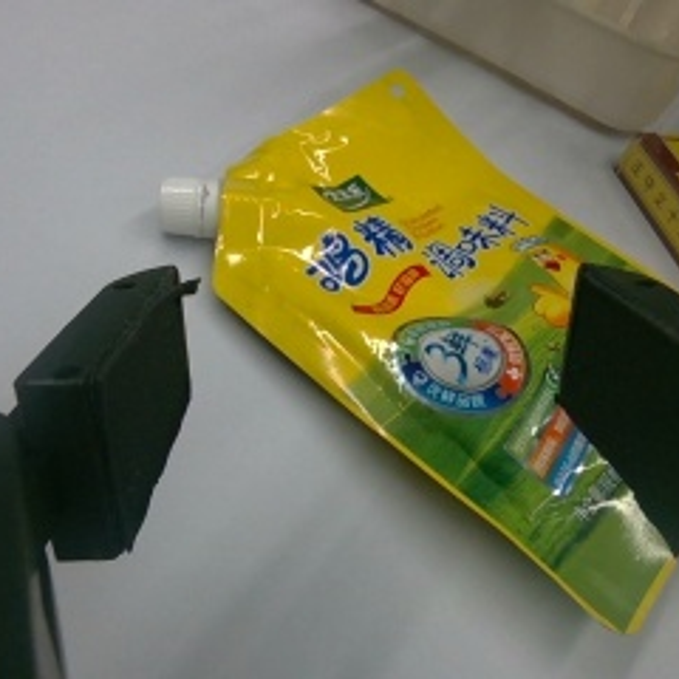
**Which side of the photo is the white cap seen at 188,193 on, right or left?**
left

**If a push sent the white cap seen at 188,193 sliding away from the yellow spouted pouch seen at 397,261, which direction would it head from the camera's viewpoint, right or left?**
left

